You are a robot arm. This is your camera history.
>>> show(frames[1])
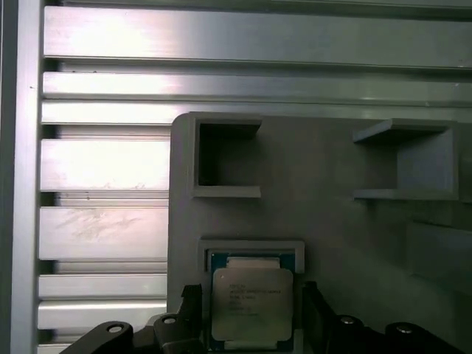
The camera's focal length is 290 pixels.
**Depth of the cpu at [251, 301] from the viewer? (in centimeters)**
That's 15.2cm.

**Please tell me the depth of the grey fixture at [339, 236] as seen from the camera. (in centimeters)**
I'd say 17.2cm.

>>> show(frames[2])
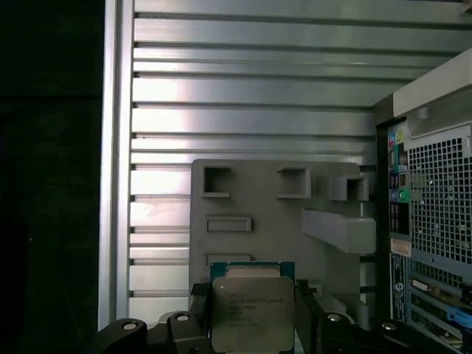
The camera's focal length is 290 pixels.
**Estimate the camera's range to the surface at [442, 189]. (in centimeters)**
27.9cm or so.

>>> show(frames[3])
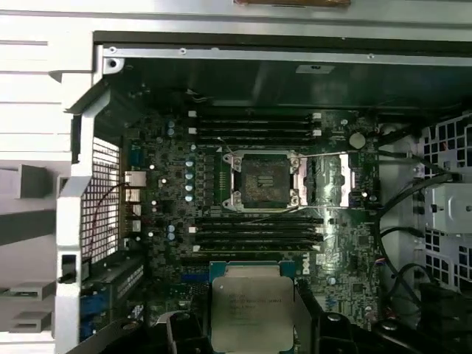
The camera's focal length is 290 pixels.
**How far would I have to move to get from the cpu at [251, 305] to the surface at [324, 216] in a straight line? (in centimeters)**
Around 23.3cm.

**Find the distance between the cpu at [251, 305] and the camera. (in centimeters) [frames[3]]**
Depth: 14.9cm.

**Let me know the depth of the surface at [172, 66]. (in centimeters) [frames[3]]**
22.8cm, roughly.

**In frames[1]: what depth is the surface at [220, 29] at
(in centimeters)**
Maybe 17.9cm.

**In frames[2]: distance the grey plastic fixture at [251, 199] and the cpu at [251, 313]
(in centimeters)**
My estimate is 22.5cm.

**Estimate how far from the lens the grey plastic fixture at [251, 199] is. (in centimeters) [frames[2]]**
It's 37.0cm away.

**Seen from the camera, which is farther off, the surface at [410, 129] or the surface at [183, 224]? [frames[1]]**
The more distant is the surface at [183, 224].

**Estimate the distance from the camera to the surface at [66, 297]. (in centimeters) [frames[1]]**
Around 17.0cm.

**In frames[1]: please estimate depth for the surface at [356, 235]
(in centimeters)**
I'd say 17.2cm.

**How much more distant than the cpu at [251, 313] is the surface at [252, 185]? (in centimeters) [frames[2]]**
by 22.2cm

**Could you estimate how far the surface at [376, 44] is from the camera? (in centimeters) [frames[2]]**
Looks like 39.6cm.

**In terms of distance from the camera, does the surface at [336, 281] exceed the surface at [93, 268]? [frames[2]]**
No.

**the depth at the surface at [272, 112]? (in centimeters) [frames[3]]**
The camera is 36.0cm from the surface at [272, 112].

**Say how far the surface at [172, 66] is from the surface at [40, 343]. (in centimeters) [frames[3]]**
It comes to 36.8cm.

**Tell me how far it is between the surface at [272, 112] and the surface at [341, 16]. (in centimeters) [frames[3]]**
The distance is about 17.5cm.

